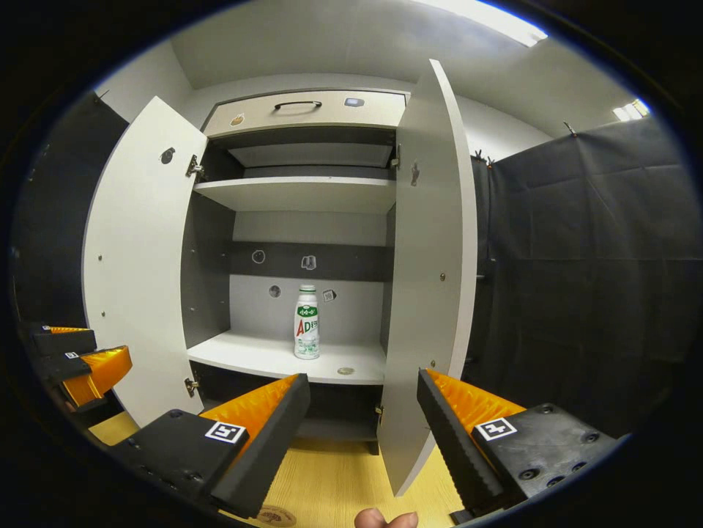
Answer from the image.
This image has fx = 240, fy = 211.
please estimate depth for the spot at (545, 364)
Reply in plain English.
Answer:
The spot at (545, 364) is at a depth of 607mm.
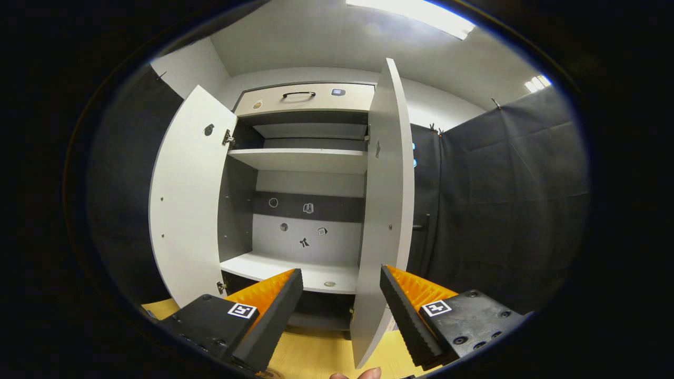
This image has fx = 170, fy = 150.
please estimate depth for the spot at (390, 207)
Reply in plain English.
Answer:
The spot at (390, 207) is at a depth of 231mm.
